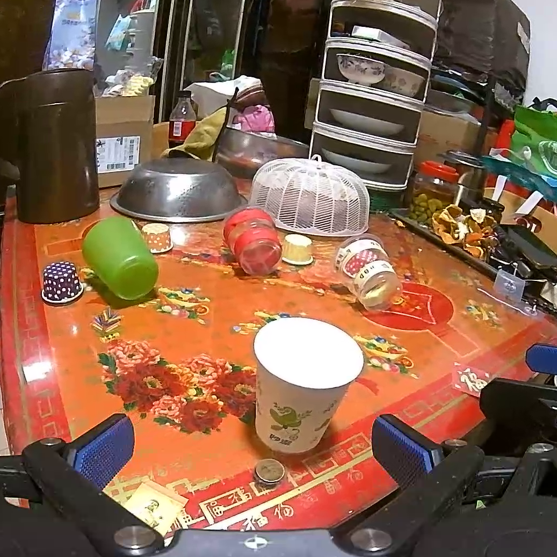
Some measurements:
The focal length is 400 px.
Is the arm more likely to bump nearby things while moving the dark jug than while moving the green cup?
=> yes
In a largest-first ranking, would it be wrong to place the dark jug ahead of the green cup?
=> no
